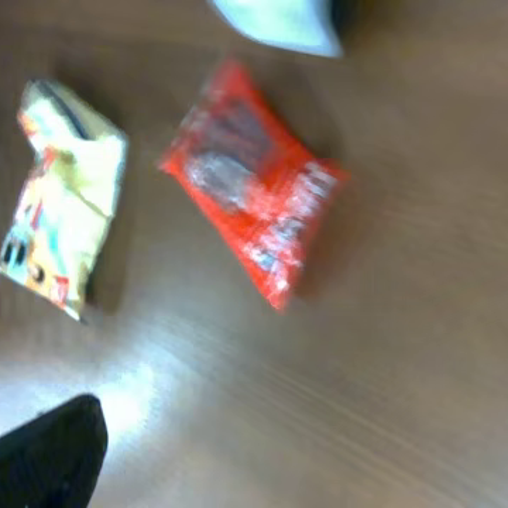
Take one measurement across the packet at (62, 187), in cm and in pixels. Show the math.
Actual size ≈ 18.5 cm
Edges: (43, 295), (78, 99)
Apparent size = √((78 - 43)² + (295 - 99)²) = 199 px
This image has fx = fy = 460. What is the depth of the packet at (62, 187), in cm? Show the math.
Depth = focal length · actual size / apparent size = 460 · 18.5 / 199 = 42.8 cm
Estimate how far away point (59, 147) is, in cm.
41.3
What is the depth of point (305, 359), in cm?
35.1
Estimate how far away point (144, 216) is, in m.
0.424
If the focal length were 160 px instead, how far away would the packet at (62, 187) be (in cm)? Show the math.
Depth = focal length · actual size / apparent size = 160 · 18.5 / 199 = 14.9 cm
